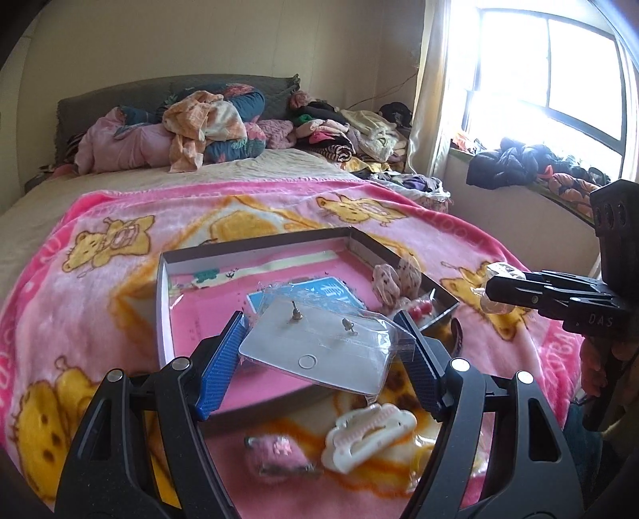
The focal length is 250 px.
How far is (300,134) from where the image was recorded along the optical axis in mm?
1633

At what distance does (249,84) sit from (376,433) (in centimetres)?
221.6

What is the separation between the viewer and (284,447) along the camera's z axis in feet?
0.39

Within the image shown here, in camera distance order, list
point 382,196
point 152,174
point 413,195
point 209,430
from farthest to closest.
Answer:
point 413,195 > point 152,174 > point 382,196 > point 209,430

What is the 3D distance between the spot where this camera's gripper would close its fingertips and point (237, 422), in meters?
0.10

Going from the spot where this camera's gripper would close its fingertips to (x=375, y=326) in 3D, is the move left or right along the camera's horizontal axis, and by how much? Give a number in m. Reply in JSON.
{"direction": "right", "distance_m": 0.026}

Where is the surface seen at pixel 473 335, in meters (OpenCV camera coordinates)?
(0.192, 0.102, 0.251)

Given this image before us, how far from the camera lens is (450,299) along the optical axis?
26.1 centimetres

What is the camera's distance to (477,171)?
1439 mm

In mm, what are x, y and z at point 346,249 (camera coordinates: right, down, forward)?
(47, -8, 412)

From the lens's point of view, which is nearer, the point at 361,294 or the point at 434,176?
the point at 361,294

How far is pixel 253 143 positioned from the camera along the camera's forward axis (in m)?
1.10

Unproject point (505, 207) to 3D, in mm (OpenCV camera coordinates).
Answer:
(1253, -318, 1288)

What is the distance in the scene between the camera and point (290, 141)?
64.83 inches

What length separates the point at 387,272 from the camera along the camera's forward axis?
0.902ft

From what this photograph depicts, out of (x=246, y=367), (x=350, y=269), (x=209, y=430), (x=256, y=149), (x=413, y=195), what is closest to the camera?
(x=209, y=430)

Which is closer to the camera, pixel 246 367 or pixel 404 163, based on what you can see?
pixel 246 367

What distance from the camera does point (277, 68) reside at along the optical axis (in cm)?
175.5

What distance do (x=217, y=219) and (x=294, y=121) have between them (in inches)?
60.62

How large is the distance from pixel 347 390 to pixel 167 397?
63 mm

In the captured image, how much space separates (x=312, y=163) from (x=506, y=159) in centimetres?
132.2

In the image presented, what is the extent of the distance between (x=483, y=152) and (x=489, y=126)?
1.948 feet

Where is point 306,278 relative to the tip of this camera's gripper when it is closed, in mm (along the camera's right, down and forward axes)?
(-15, -2, 193)

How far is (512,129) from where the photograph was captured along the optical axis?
1414 mm

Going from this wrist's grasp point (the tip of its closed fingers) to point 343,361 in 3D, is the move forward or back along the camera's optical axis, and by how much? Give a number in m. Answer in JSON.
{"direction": "back", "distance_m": 0.038}

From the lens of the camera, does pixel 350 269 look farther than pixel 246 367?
Yes

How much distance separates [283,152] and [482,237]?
1.22m
